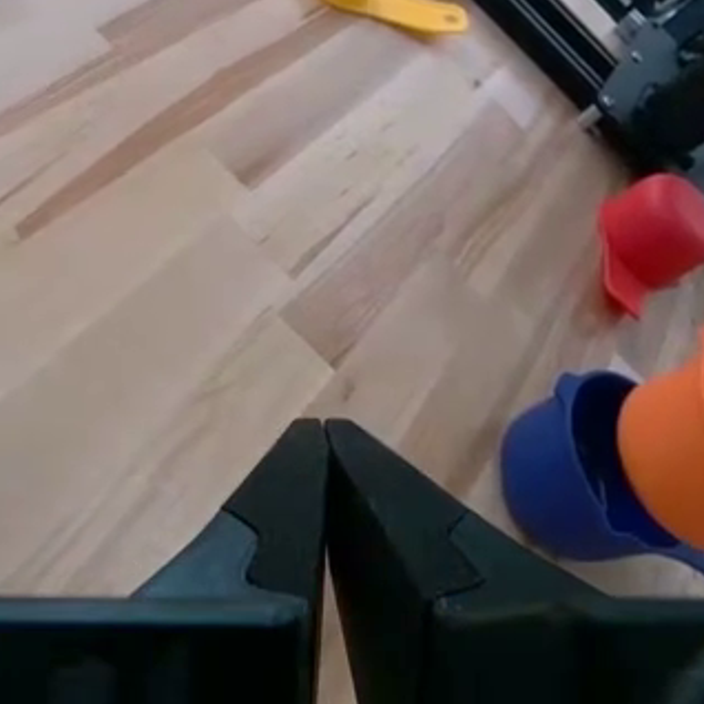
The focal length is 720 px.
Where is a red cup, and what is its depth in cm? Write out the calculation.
Pixel: (660, 231)
Edge pixels: (620, 196), (681, 277)
Size in the image = √((681 − 620)² + (277 − 196)²) = 101 px
Actual size ≈ 6.9 cm
Distance = focal length × actual size / size in the image = 720 × 6.9 / 101 = 49.2 cm
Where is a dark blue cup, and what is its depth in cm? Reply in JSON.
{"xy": [581, 514], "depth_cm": 31.4}
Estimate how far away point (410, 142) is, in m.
0.447
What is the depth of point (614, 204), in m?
0.510
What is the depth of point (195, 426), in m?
0.292
